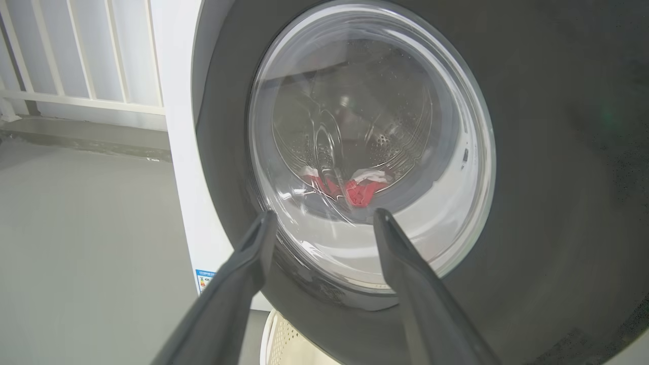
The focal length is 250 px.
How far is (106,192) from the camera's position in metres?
1.049

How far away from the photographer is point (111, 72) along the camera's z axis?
1158mm

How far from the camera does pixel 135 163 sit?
1336 millimetres

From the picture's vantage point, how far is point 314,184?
511 millimetres

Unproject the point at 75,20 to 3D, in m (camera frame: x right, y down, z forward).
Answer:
(-1.124, -0.811, 1.016)

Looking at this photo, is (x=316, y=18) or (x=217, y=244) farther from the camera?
(x=217, y=244)

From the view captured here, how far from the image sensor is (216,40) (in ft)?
1.025

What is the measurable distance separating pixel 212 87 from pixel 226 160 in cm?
11.1

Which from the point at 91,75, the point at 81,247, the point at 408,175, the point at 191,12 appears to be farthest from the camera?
the point at 91,75

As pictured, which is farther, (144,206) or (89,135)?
(89,135)

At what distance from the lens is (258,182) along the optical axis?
0.434 m

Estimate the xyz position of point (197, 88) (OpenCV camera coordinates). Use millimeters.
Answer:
(-179, -155, 338)

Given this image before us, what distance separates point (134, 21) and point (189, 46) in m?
1.138

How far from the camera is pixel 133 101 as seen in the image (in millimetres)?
1251

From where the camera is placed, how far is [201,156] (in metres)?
0.396

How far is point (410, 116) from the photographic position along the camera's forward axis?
0.416 m

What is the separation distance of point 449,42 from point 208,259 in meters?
0.580

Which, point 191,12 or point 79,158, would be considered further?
point 79,158

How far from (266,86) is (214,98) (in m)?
0.080

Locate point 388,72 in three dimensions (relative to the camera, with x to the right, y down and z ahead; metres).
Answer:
(0.099, -0.200, 0.383)

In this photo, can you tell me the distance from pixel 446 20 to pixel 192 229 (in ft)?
1.791

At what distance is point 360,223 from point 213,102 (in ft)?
1.067

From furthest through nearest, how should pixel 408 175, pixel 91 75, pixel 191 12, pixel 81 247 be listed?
1. pixel 91 75
2. pixel 81 247
3. pixel 408 175
4. pixel 191 12
